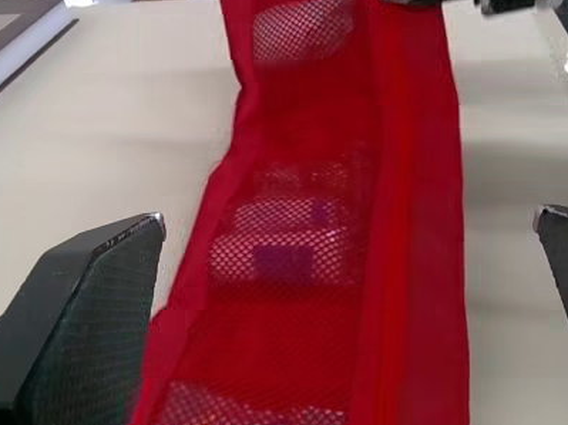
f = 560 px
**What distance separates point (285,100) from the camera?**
43.1 cm

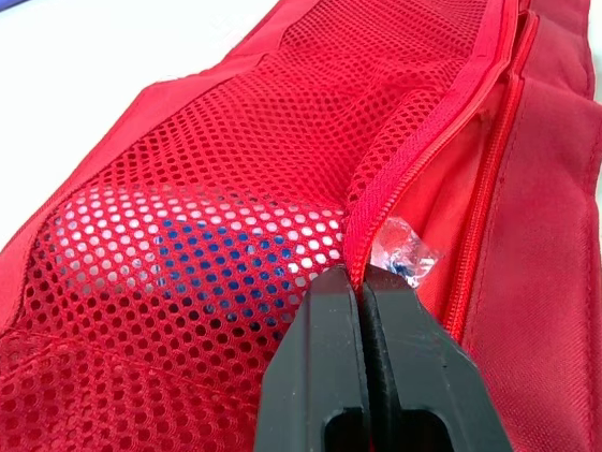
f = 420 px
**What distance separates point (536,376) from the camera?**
9.5 cm

